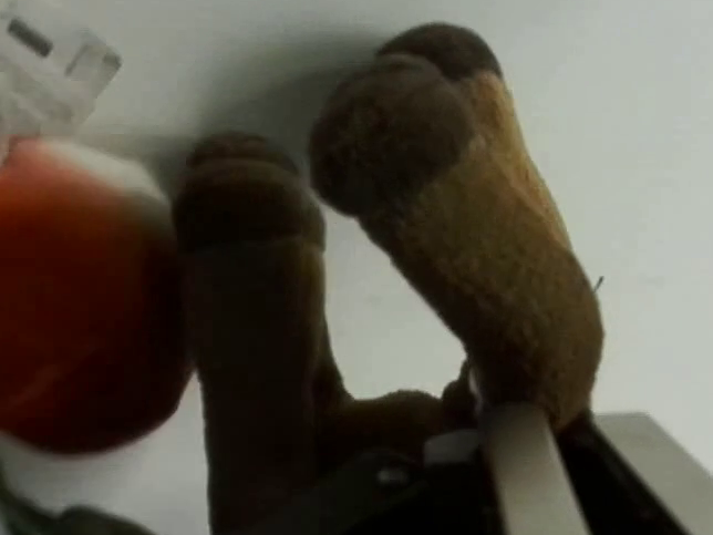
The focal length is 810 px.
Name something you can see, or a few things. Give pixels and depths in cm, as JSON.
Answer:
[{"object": "red ball-shaped toy", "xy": [34, 291], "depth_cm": 17.7}]

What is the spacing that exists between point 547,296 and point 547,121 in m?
0.109

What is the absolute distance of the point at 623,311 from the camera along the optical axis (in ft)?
0.838

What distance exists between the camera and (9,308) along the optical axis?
17.7cm

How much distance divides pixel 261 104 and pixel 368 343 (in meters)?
0.082

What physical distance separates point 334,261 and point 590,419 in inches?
4.40

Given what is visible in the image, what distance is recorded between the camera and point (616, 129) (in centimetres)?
22.5

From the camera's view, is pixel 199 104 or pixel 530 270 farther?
pixel 199 104

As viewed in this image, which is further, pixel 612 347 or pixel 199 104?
pixel 612 347

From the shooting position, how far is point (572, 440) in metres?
0.136

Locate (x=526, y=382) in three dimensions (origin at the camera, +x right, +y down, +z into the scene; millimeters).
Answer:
(27, 19, 129)

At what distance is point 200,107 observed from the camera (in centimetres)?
21.3

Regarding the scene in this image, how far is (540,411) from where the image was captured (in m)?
0.130

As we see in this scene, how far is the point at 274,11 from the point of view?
20.3 cm

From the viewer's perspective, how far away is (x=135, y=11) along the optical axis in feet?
0.655

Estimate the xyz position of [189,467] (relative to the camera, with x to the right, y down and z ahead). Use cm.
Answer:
(-5.5, 6.7, 26.8)

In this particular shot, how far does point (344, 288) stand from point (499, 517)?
0.480 ft

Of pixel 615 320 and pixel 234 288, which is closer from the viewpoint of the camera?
pixel 234 288
